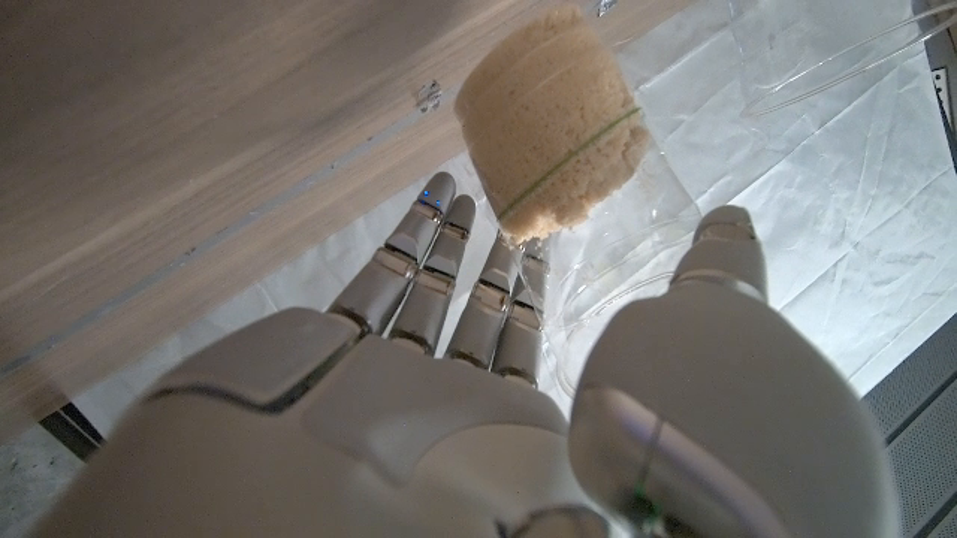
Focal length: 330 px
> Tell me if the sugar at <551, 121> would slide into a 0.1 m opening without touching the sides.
Yes
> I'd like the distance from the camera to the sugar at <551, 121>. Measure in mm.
104
